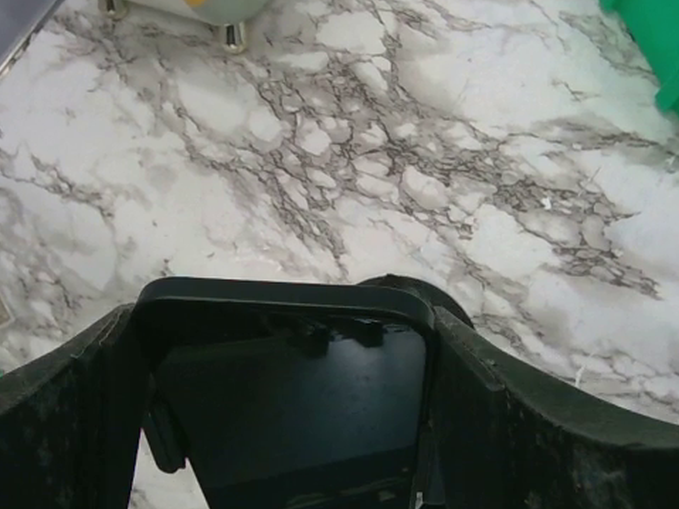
Question: Report the depth difference of point (335, 41) with respect to point (53, 375). I need it in cm.
Answer: 35.2

Question: Report the depth difference of point (319, 162) with respect to point (441, 329). I need it in cm.
Answer: 29.2

Question: Report the depth difference of point (545, 128) with respect to point (233, 491). I need it in cm.
Answer: 22.8

Question: Tell me the distance from the viewpoint to point (33, 61). I need it in cm.
Answer: 48.5

Question: What is the Euclidean distance between point (33, 61) and point (545, 128), in cm?
Answer: 44.1

